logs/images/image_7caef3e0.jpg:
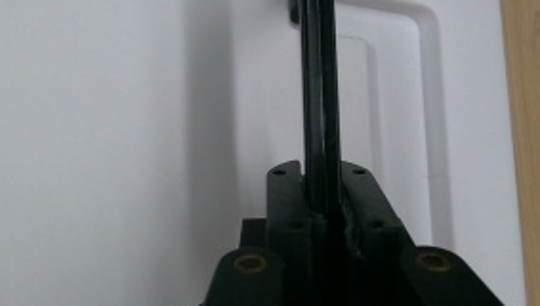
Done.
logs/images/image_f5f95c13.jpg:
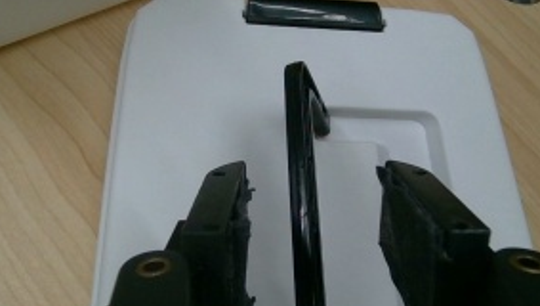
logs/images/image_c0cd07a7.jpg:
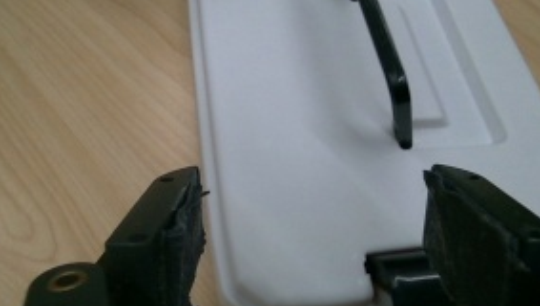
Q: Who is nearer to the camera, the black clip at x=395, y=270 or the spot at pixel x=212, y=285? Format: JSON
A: {"answer": "black clip at x=395, y=270"}
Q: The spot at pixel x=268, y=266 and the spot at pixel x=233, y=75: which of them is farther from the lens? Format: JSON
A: {"answer": "spot at pixel x=233, y=75"}
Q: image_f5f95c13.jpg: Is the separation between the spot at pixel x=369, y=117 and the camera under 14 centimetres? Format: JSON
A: {"answer": false}
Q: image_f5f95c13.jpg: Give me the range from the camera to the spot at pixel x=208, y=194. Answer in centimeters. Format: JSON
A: {"answer_cm": 8.8}
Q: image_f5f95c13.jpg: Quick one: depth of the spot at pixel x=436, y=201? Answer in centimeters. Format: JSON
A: {"answer_cm": 8.0}
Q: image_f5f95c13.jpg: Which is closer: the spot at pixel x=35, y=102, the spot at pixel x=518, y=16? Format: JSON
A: {"answer": "spot at pixel x=35, y=102"}
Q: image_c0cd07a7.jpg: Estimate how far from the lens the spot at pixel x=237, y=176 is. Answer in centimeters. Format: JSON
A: {"answer_cm": 16.8}
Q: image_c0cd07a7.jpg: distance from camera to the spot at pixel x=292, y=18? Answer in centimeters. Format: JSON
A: {"answer_cm": 21.7}
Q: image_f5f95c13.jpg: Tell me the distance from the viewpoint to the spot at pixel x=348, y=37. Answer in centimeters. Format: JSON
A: {"answer_cm": 20.2}
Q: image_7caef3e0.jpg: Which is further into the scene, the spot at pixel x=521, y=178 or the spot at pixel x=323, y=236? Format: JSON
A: {"answer": "spot at pixel x=521, y=178"}
